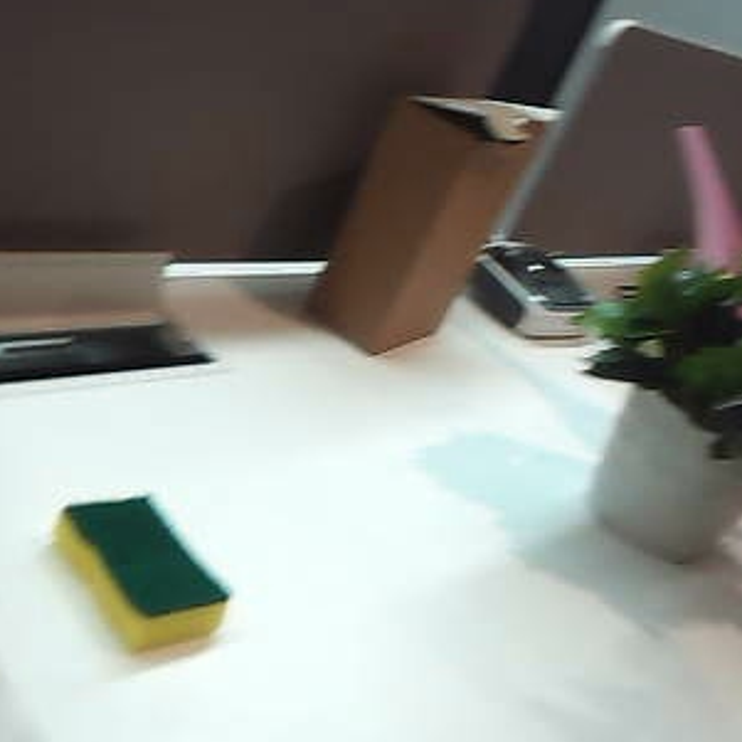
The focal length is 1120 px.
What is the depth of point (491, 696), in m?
0.757
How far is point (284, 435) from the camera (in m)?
0.950
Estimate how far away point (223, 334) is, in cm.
106.9
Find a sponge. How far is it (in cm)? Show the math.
Position in the image: (161, 600)
Opposite edges: (94, 503), (190, 637)
Size in the image = sqrt((190 - 94)^2 + (637 - 503)^2) = 165 px
Physical size: about 10.7 cm
Depth = focal length * physical size / size in the image = 1120 * 10.7 / 165 = 72.6 cm
